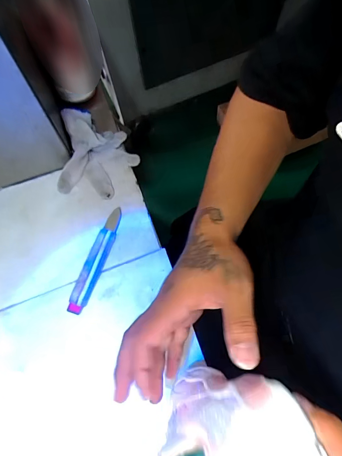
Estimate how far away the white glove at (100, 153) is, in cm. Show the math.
Edges: (67, 108), (67, 194)
Real size across the view ≈ 14.2 cm
Apparent size = 194 - 108 = 86 px
Focal length ≈ 320 px
Depth = focal length · real size / apparent size = 320 · 14.2 / 86 = 52.8 cm
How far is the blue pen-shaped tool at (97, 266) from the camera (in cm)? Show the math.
Edges: (119, 207), (72, 313)
Real size across the view ≈ 16.9 cm
Apparent size = √((119 - 72)² + (313 - 207)²) = 116 px
Depth = focal length · real size / apparent size = 320 · 16.9 / 116 = 46.6 cm
